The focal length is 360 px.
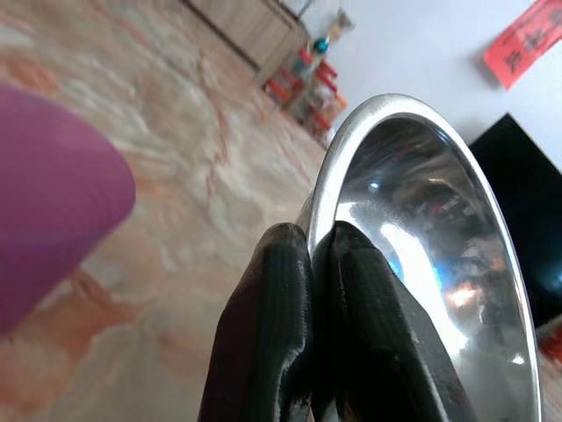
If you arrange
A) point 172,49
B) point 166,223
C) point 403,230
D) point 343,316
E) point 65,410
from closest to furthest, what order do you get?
1. point 343,316
2. point 65,410
3. point 403,230
4. point 166,223
5. point 172,49

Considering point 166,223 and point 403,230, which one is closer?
point 403,230

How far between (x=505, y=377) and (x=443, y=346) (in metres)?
0.14

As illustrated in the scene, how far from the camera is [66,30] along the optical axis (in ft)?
1.26

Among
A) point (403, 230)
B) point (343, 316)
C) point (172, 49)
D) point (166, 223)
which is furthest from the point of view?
point (172, 49)

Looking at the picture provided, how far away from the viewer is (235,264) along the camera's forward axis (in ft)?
1.00

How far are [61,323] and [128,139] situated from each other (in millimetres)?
196

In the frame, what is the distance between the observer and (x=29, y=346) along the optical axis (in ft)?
0.49

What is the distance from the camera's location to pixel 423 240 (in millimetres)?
185

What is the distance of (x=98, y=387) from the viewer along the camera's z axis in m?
0.16

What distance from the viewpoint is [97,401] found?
0.16 metres

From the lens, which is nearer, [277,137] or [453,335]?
[453,335]

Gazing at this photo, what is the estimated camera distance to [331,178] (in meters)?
0.09

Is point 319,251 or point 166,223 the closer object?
point 319,251

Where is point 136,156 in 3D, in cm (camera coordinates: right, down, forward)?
(-12.7, -4.7, 30.8)

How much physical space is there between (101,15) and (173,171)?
1.043ft

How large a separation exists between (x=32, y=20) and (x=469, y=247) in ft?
1.42

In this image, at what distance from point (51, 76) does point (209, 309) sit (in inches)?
9.55

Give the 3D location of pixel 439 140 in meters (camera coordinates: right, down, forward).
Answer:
(0.069, -0.031, 0.157)

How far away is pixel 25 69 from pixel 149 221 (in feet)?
0.55

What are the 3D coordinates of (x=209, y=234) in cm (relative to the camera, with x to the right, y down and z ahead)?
(-6.4, 2.0, 30.8)

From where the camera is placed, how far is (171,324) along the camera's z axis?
211 mm

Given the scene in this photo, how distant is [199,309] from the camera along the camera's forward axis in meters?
0.24
